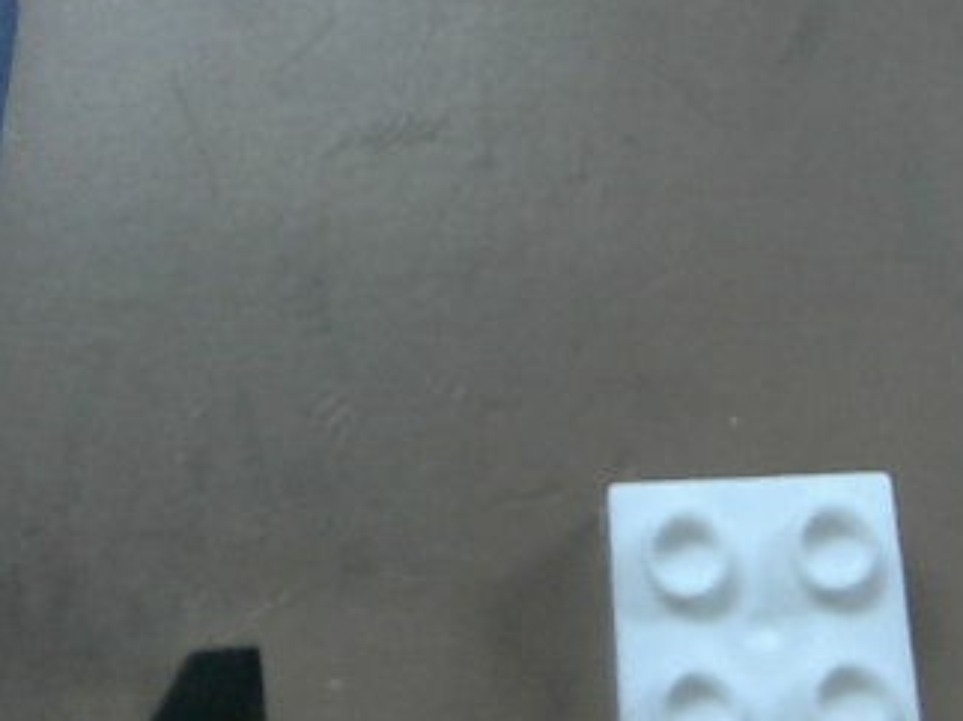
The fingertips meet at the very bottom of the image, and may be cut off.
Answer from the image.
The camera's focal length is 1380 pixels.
To center the block at (764, 653) on the tool axis, the gripper moves 8 millimeters to the right and 10 millimeters up.
